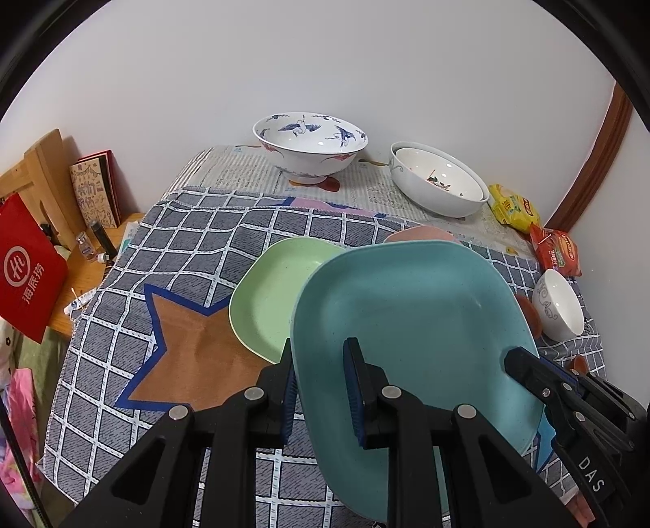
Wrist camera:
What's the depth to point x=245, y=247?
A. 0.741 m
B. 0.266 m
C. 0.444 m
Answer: B
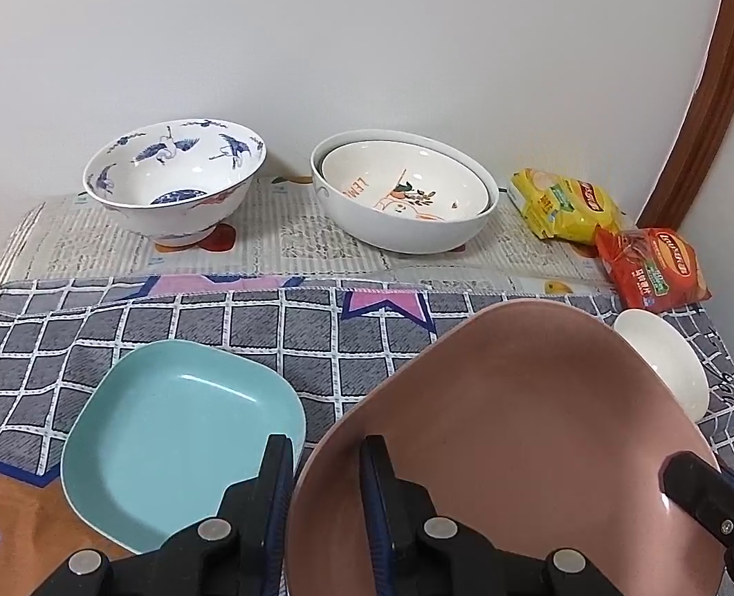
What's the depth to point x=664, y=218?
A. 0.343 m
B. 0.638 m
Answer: B
